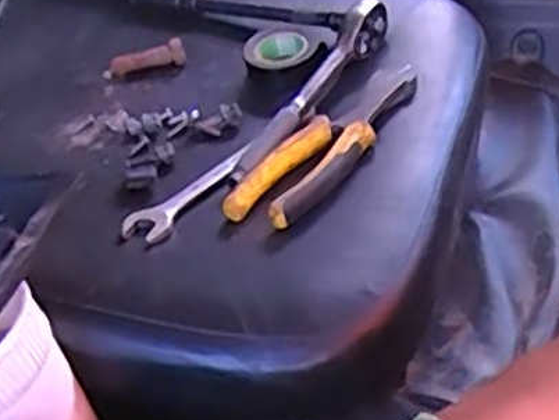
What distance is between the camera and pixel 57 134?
2.122ft

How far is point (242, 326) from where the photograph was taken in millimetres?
488

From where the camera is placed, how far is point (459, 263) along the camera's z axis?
2.051ft

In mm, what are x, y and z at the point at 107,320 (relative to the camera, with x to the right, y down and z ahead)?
(-94, 61, 506)

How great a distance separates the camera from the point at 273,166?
1.875 feet

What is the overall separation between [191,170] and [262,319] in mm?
147

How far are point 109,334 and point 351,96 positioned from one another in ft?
0.789

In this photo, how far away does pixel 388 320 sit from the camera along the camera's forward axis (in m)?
0.496

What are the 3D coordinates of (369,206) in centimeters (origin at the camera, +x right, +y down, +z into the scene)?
(5.5, -0.2, 55.1)

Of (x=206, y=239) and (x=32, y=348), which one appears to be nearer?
(x=32, y=348)

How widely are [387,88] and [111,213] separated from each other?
20.3 centimetres

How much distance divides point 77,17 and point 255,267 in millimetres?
356

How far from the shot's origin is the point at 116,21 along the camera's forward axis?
0.765m

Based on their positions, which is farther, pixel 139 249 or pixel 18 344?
pixel 139 249

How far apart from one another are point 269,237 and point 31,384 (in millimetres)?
158

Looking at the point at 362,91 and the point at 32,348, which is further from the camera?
the point at 362,91

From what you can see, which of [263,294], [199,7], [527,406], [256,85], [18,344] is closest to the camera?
[527,406]

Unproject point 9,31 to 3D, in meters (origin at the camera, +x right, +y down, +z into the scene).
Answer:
(-0.220, -0.145, 0.773)

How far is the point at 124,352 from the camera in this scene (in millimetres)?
504

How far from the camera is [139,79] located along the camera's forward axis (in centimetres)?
70.0

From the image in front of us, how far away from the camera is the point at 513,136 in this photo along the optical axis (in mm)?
727

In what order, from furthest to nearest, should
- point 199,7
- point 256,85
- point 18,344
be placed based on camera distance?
point 199,7 → point 256,85 → point 18,344

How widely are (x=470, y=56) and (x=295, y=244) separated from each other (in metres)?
0.234
